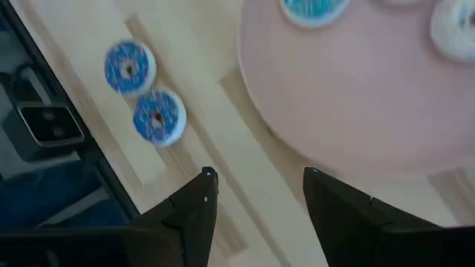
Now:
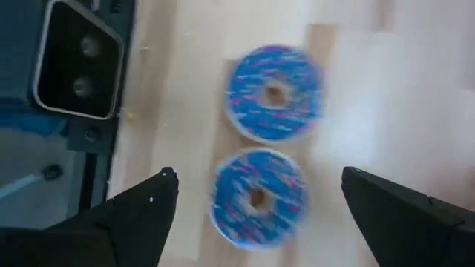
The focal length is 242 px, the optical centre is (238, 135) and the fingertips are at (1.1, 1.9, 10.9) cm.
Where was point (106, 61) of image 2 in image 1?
[61, 116]
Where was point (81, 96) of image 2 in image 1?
[60, 135]
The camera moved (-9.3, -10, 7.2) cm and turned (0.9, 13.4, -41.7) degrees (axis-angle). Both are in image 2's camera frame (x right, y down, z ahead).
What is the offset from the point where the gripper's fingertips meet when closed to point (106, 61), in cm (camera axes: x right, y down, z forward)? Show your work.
In image 1: (61, 116)
Lens distortion: small
Corrected for the turn = (61, 116) rotated by (-0.9, -13.4, 41.7) degrees = (36, -42)
Parallax in y = -42 − 61 = -103 px
Pixels from centre = -42 − 135 = -177 px
Depth = (focal length × move down − pixels from centre × move ahead) / parallax = (242 × (-10) − (-177) × 7.2) / (-103) = (-2420 − (-1274.4)) / (-103) = -1145.6 / (-103) = 11.1 cm
Right of the camera = (x − centre x) × depth / focal length = (106 − 238) × 11.1 / 242 = -6.1 cm
Down from the camera = (y − centre y) × depth / focal length = (61 − 135) × 11.1 / 242 = -3.4 cm
Offset = (right, down, depth) − fingertips = (-6.1, -3.4, 11.1) − (1.1, 1.9, 10.9) = (-7.2, -5.3, 0.2) cm
Would closing now pinch that exact spot? no
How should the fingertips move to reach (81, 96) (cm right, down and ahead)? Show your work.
In image 1: (60, 135)
Lens distortion: small
Corrected for the turn = (60, 135) rotated by (-0.9, -13.4, 41.7) degrees = (18, -28)
Parallax in y = -28 − 96 = -124 px
Pixels from centre = -28 − 135 = -163 px
Depth = (focal length × move down − pixels from centre × move ahead) / parallax = (242 × (-10) − (-163) × 7.2) / (-124) = (-2420 − (-1173.6)) / (-124) = -1246.4 / (-124) = 10.1 cm
Right of the camera = (x − centre x) × depth / focal length = (81 − 238) × 10.1 / 242 = -6.6 cm
Down from the camera = (y − centre y) × depth / focal length = (96 − 135) × 10.1 / 242 = -1.6 cm
Offset = (right, down, depth) − fingertips = (-6.6, -1.6, 10.1) − (1.1, 1.9, 10.9) = (-7.7, -3.5, -0.8) cm
Would closing now pinch that exact spot? no
